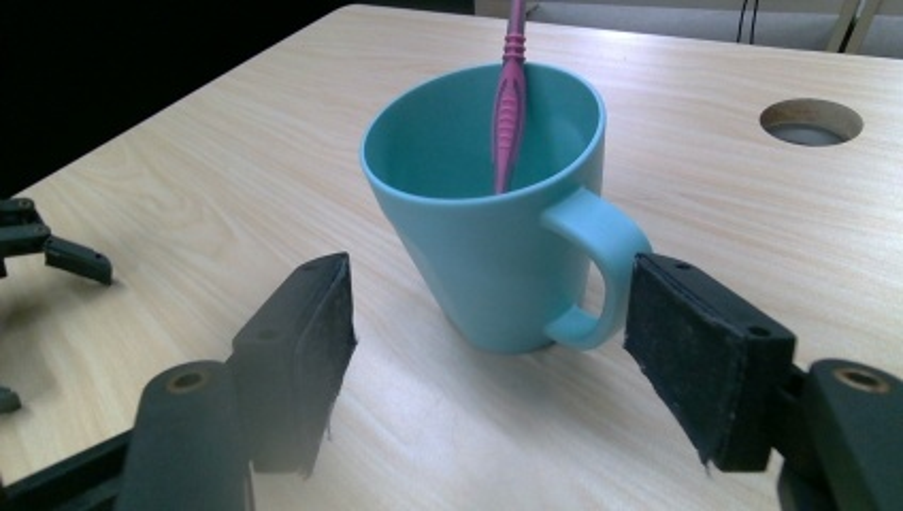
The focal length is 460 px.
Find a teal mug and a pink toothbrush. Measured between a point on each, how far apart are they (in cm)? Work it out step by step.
Teal mug: pixel (503, 250), depth ≈ 15.1 cm
Pink toothbrush: pixel (510, 116), depth ≈ 18.4 cm
Gap across the image ≈ 5.4 cm
Depth gap = 18.4 - 15.1 = 3.3 cm
Total distance = √(gap across the image² + depth gap²) = √(5.4² + 3.3²) = 6.3 cm
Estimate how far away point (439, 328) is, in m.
0.23
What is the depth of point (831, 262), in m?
0.21
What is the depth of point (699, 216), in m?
0.24
